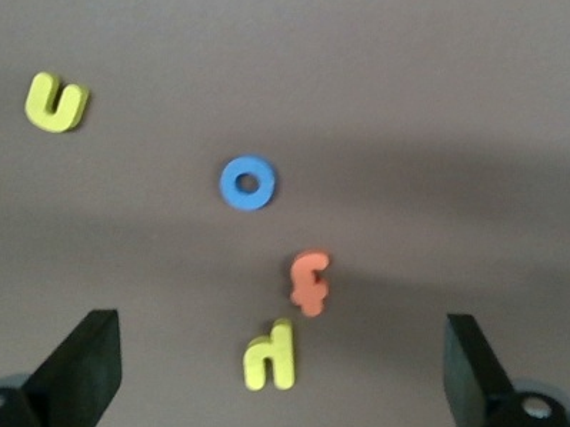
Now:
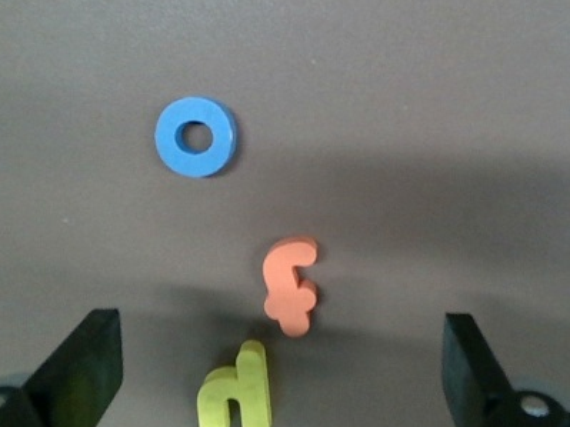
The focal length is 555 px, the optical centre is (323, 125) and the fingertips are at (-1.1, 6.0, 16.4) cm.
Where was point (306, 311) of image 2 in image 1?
[321, 299]
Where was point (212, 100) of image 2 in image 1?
[260, 158]
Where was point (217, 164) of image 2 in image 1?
[262, 202]
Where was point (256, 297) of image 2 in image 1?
[286, 290]
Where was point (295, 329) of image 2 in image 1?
[312, 311]
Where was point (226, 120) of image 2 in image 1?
[269, 172]
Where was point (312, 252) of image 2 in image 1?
[325, 260]
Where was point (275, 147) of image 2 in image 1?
[302, 189]
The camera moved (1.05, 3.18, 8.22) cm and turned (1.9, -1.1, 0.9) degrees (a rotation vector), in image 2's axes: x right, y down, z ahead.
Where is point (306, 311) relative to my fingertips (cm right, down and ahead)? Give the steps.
Match in image 1: (321, 299)
Lens distortion: small
Corrected for the turn = (321, 299) rotated by (-1.9, 1.1, -0.9) degrees = (335, 319)
Parallax in x = 335 - 306 = 29 px
Pixels from centre = 335 - 323 = 12 px
Depth = (focal length * move right - pixels from centre * move ahead) / parallax = (555 * 1.05 - 12 * 8.22) / 29 = (582.75 - 98.64) / 29 = 484.11 / 29 = 16.7 cm
Right of the camera = (x - centre x) * depth / focal length = (306 - 323) * 16.7 / 555 = -0.5 cm
Down from the camera = (y - centre y) * depth / focal length = (311 - 125) * 16.7 / 555 = 5.6 cm
Offset = (right, down, depth) - fingertips = (-0.5, 5.6, 16.7) - (-1.1, 6.0, 16.4) = (0.6, -0.4, 0.3) cm
Would the fingertips close on that exact spot? yes
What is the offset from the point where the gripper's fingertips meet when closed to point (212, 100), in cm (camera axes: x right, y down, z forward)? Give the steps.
Match in image 1: (260, 158)
Lens distortion: small
Corrected for the turn = (260, 158) rotated by (-1.9, 1.1, -0.9) degrees = (271, 177)
Parallax in y = 177 - 100 = 77 px
Pixels from centre = 177 - 125 = 52 px
Depth = (focal length * move down - pixels from centre * move ahead) / parallax = (555 * 3.18 - 52 * 8.22) / 77 = (1764.9 - 427.44) / 77 = 1337.46 / 77 = 17.4 cm
Right of the camera = (x - centre x) * depth / focal length = (212 - 323) * 17.4 / 555 = -3.5 cm
Down from the camera = (y - centre y) * depth / focal length = (100 - 125) * 17.4 / 555 = -0.8 cm
Offset = (right, down, depth) - fingertips = (-3.5, -0.8, 17.4) - (-1.1, 6.0, 16.4) = (-2.4, -6.8, 1.0) cm
Would the fingertips close on that exact spot? no
